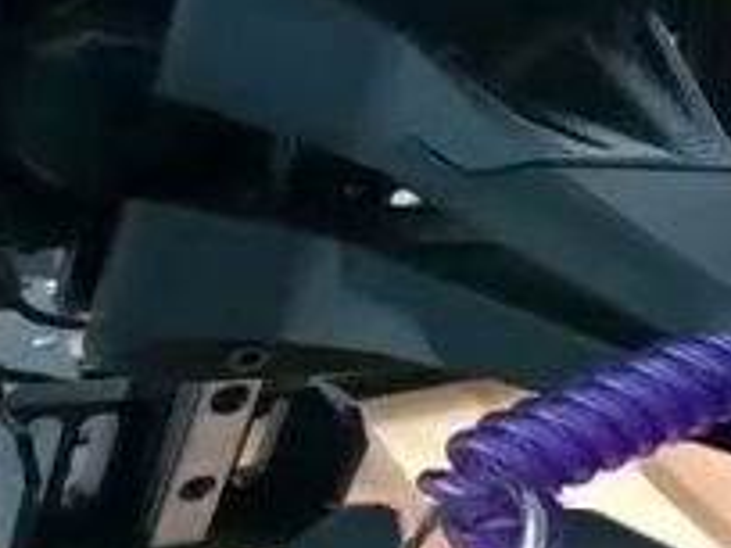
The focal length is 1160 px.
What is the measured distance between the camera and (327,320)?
161mm

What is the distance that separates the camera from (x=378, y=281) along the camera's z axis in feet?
0.51

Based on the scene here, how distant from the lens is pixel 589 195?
0.434 ft

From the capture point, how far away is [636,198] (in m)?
0.13

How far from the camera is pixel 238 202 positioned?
0.531 ft

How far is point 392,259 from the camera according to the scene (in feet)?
0.50

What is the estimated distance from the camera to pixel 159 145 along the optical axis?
0.16m
